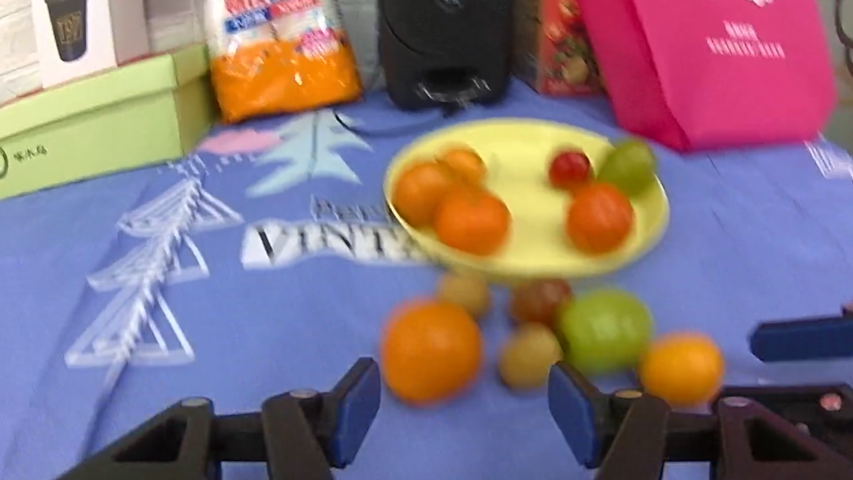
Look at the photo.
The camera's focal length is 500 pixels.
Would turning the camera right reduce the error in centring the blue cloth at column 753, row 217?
yes
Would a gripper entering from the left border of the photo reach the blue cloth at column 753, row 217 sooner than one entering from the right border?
no
